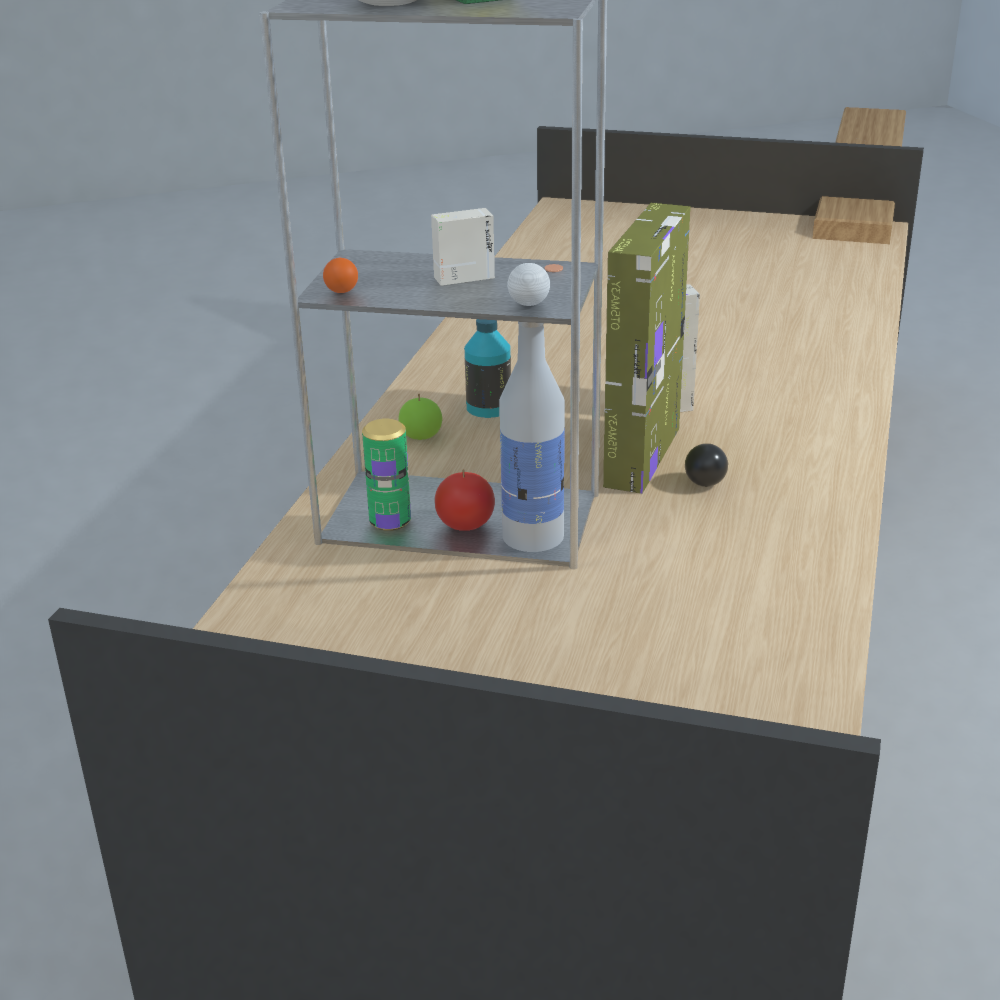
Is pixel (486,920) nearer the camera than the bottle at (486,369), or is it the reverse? pixel (486,920)
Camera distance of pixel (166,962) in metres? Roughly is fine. 1.5
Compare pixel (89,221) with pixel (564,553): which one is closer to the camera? pixel (564,553)
